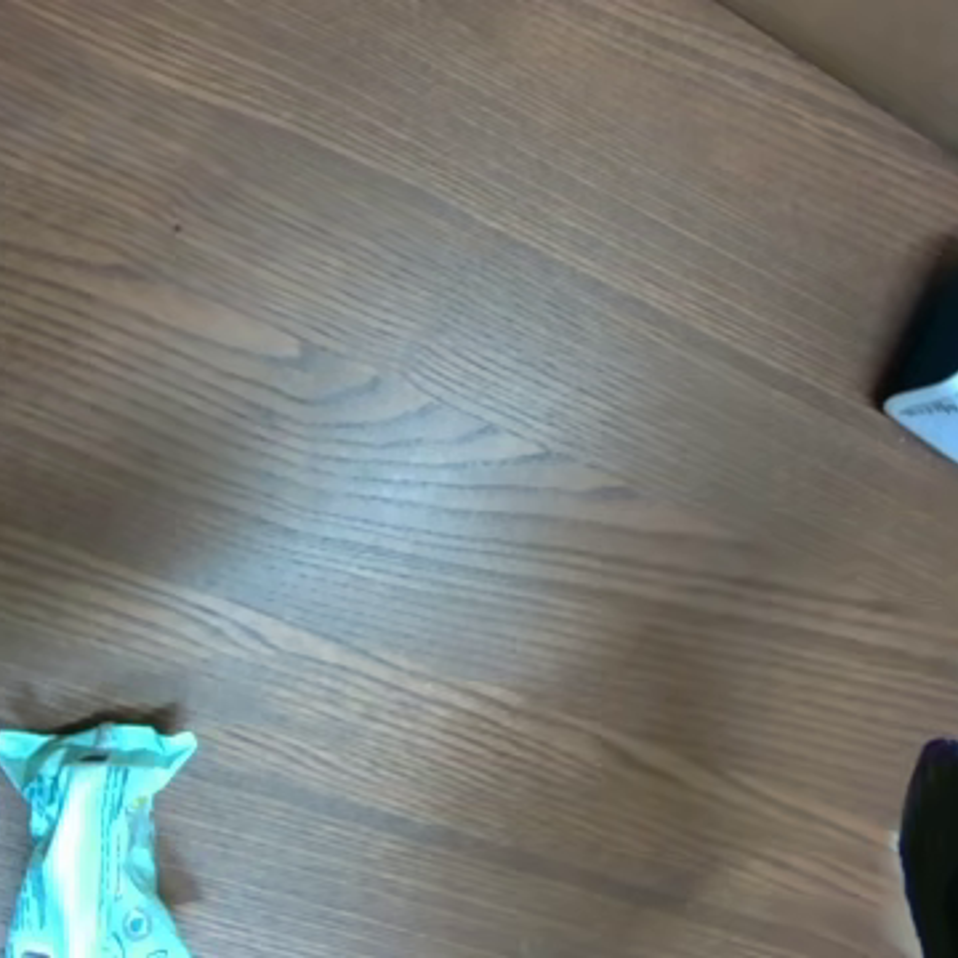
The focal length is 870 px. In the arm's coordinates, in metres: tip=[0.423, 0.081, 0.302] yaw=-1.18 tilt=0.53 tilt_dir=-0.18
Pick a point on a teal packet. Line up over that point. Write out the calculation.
Teal packet: at (91, 775)
Where the gripper would land: (228, 543)
Error right in the picture ≈ -0.055 m
Error up in the picture ≈ -0.089 m
Picture right, in the arm's axes = (cos(yaw), sin(yaw)) = (cos(-1.18), sin(-1.18)) = (0.381, -0.925)
Picture up, in the arm's axes = (-sin(yaw), cos(yaw)) = (0.925, 0.381)
Move = error right * picture right + error up * picture up = -0.055 * (0.381, -0.925) + (-0.089) * (0.925, 0.381) = (-0.103, 0.017) m
Goal = tip + move = (0.423, 0.081) + (-0.103, 0.017) = (0.320, 0.098) m
Length of the move = sqrt((-0.103)^2 + 0.017^2) = 0.104 m
Lined up to begin with (within 0.02 m)? 0.104 >= 0.02, so no
